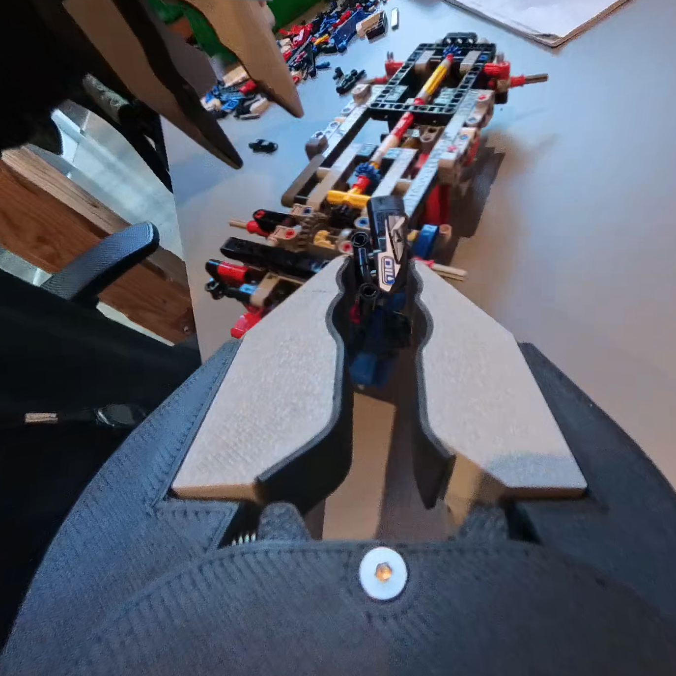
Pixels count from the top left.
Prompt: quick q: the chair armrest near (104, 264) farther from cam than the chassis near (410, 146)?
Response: yes

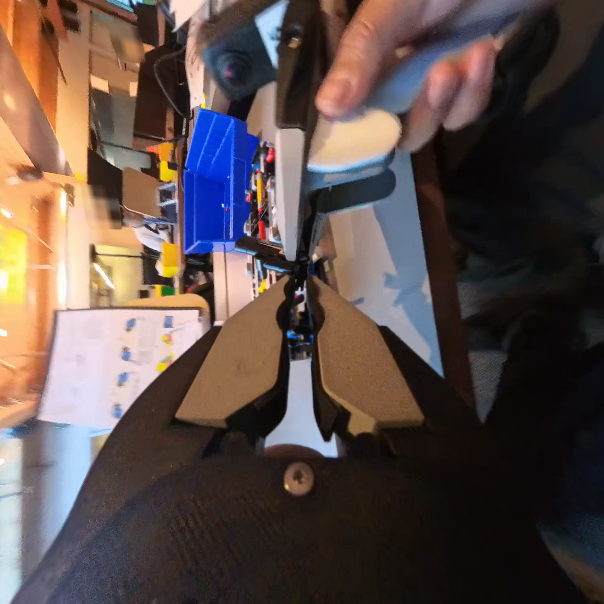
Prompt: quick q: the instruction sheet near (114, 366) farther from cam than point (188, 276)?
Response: no

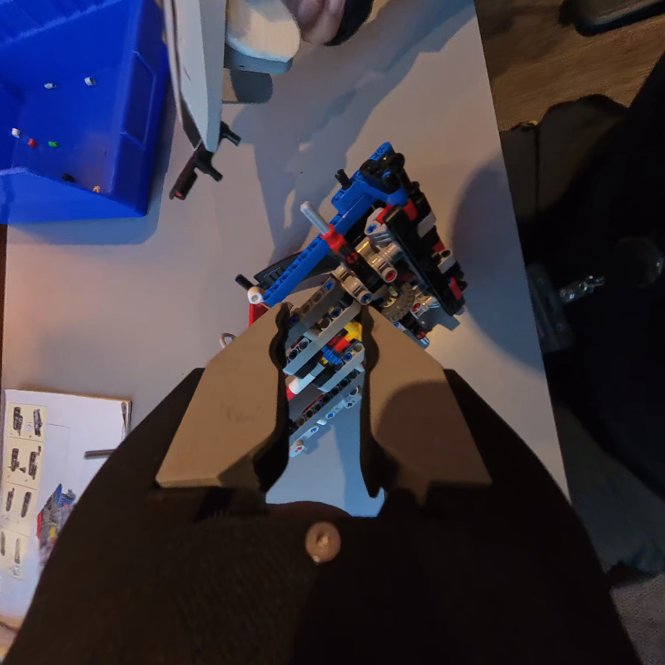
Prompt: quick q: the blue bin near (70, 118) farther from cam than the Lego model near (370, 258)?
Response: yes

